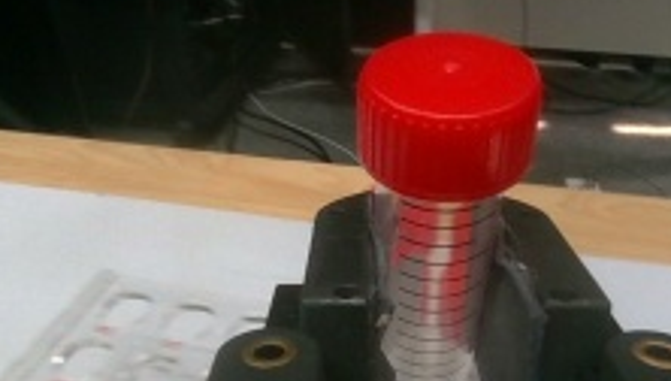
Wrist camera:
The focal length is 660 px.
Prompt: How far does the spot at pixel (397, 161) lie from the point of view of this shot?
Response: About 6.9 centimetres.

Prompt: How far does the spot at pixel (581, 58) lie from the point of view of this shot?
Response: About 205.5 centimetres.

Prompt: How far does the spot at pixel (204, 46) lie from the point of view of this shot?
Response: About 179.3 centimetres.

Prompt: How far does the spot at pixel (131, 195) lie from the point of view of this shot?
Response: About 46.3 centimetres.

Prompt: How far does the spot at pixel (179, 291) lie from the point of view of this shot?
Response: About 34.1 centimetres.

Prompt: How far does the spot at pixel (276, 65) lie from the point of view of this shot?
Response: About 221.6 centimetres.

